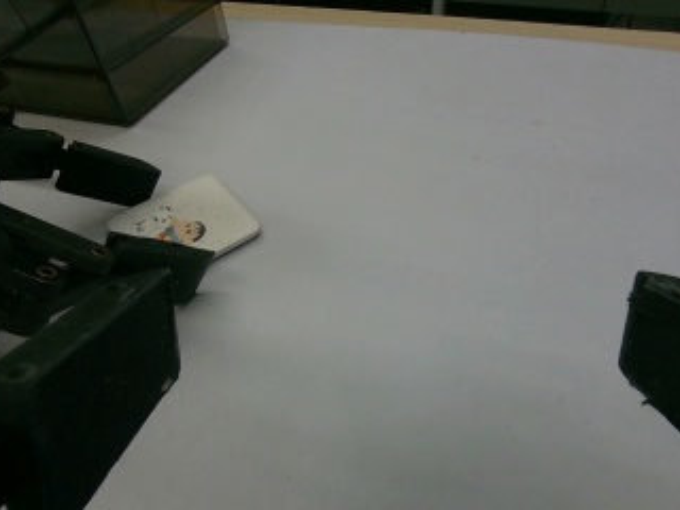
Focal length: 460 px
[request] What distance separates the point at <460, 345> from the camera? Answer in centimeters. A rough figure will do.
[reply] From where the picture was taken, the point at <460, 345> is about 17 centimeters away.
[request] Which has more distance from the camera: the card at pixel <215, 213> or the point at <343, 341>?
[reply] Of the point at <343, 341> and the card at pixel <215, 213>, the camera is farther from the card at pixel <215, 213>.
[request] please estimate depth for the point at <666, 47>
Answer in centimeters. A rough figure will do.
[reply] The estimated depth of the point at <666, 47> from the camera is 37 centimeters.
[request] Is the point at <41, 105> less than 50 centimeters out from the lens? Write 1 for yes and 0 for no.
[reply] 1
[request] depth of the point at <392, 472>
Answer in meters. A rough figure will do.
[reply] The distance from the camera to the point at <392, 472> is 0.14 meters.
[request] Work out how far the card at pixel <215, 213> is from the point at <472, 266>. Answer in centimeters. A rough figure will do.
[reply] In the real scene, the card at pixel <215, 213> and the point at <472, 266> are separated by 12 centimeters, point to point.
